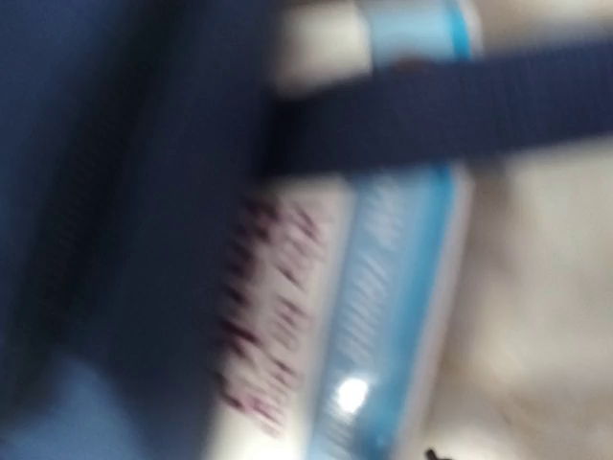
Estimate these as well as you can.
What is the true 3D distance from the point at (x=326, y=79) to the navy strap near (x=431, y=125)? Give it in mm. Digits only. 25
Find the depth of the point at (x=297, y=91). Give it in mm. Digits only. 103
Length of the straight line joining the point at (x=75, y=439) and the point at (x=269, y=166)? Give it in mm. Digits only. 69
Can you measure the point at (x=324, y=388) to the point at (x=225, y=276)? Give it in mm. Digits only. 33
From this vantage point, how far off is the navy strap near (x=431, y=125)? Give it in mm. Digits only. 92
